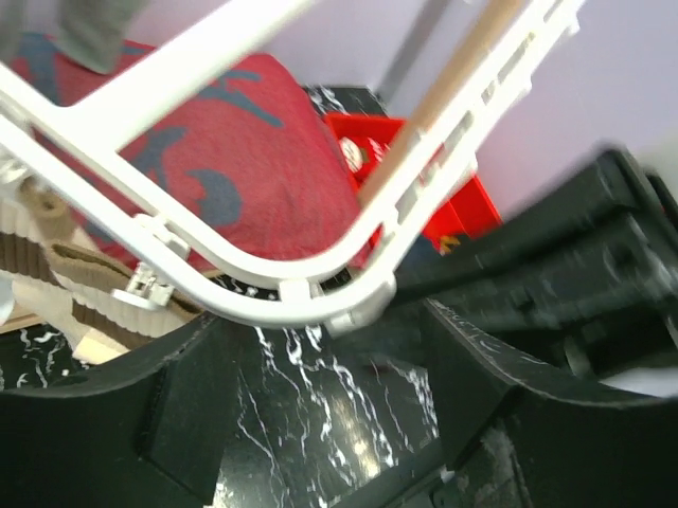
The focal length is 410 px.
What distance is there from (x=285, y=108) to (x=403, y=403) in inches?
17.80

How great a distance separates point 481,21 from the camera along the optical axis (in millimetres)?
382

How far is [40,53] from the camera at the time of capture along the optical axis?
0.451 m

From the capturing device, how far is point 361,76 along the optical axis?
92.0 cm

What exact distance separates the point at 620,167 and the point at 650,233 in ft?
0.088

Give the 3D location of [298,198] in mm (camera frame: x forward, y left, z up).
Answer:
(533, 55, 77)

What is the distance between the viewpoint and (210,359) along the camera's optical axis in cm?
10.5

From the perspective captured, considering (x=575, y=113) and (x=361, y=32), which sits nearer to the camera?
(x=575, y=113)

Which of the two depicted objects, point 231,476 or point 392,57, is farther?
point 392,57

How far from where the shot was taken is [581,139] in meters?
0.664

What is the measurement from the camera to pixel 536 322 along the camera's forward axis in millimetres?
137

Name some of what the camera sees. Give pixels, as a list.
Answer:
- hanger (265,296)
- beige-brown striped sock (75,276)

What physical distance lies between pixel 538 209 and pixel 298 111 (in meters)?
0.511

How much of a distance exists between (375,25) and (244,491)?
0.820 metres

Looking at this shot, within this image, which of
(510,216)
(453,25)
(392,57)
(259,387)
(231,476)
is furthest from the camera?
(392,57)

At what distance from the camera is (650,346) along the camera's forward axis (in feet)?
0.444

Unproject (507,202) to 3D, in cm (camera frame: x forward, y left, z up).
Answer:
(79.3, -32.3, 10.6)

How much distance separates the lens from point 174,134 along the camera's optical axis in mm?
466
